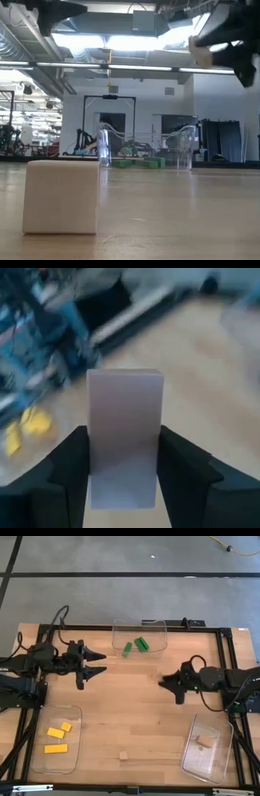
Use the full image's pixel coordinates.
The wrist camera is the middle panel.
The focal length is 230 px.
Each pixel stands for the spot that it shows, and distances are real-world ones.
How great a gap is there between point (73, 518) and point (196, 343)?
1.485 feet

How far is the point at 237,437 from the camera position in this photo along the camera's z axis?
0.982 ft

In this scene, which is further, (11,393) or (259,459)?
(11,393)

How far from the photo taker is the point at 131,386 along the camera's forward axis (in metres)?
0.09

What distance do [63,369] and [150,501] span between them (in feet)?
1.80

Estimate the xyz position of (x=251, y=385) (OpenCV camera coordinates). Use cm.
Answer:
(16.9, -1.8, 34.7)

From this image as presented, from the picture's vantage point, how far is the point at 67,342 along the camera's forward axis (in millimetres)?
593

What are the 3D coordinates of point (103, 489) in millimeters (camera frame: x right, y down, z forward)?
(-11, 38, 96)

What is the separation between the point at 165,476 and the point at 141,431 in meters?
0.02

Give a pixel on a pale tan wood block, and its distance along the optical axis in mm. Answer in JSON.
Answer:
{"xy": [124, 412], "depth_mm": 89}

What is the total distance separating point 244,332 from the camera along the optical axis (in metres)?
0.43

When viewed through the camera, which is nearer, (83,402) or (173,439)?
(173,439)

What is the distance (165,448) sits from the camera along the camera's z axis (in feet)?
0.29

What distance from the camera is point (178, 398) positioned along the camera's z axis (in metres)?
0.39

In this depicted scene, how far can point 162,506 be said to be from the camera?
277 mm

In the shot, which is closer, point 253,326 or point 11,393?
point 253,326

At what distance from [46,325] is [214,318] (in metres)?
0.38

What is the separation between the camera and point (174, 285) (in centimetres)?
67.0
